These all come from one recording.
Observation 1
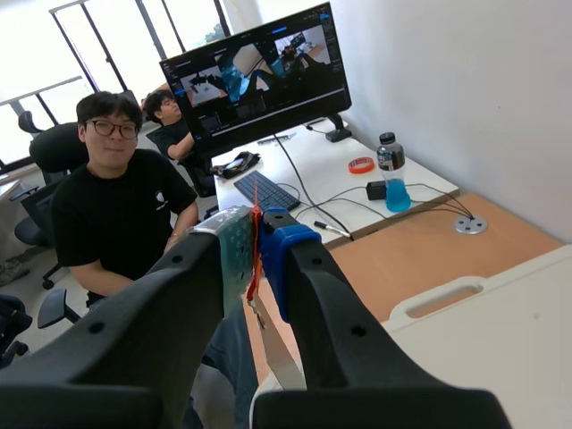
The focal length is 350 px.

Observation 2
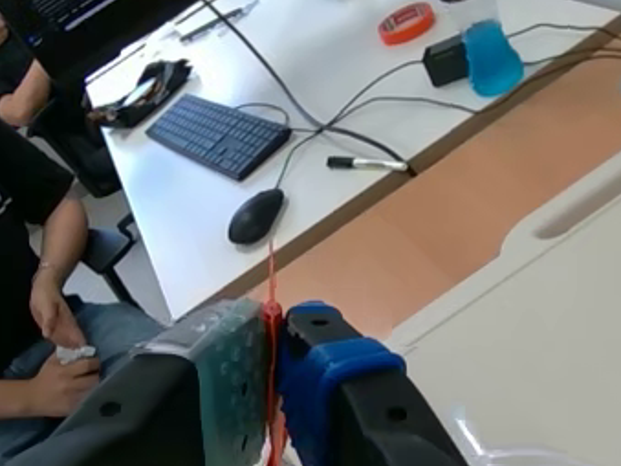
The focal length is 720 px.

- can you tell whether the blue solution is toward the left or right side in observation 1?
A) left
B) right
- B) right
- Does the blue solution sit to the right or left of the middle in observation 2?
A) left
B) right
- B) right
